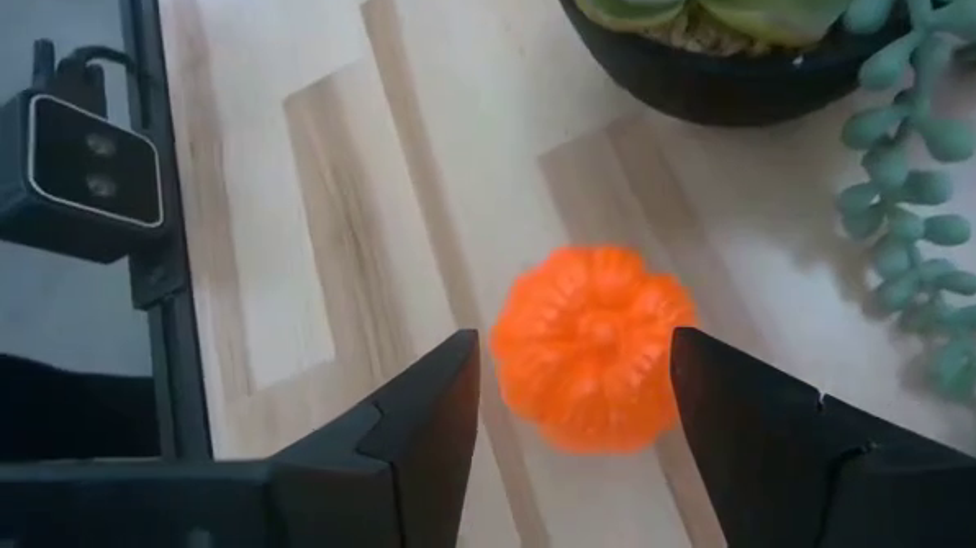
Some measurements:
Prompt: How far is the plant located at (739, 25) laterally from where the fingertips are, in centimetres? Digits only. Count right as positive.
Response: 3.0

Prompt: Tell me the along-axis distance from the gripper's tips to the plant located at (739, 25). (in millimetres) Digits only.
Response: 15

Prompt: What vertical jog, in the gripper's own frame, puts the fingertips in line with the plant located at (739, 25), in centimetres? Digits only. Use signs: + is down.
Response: -6.1

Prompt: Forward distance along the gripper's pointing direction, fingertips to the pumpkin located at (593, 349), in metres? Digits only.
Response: 0.009

